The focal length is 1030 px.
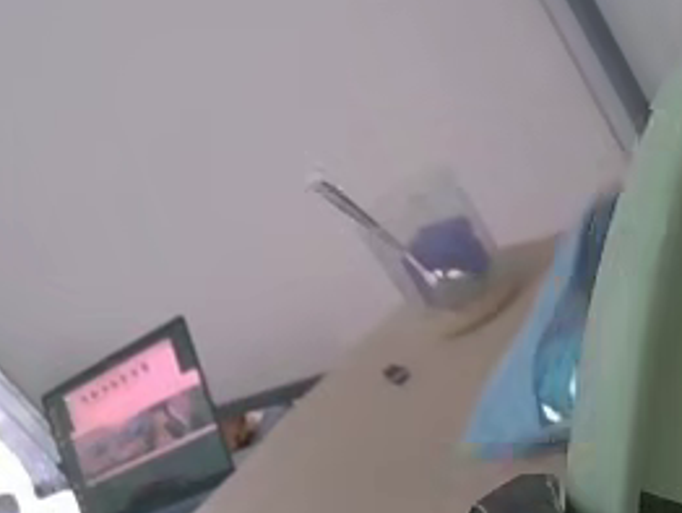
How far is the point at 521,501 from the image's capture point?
81mm

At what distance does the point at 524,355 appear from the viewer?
0.578 metres

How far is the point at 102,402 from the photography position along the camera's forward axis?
4.760ft

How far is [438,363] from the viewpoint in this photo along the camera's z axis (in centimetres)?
79.3

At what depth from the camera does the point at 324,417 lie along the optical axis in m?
0.838

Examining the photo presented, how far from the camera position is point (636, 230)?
0.086 metres

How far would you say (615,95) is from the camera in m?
0.971

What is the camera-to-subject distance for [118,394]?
4.652 ft
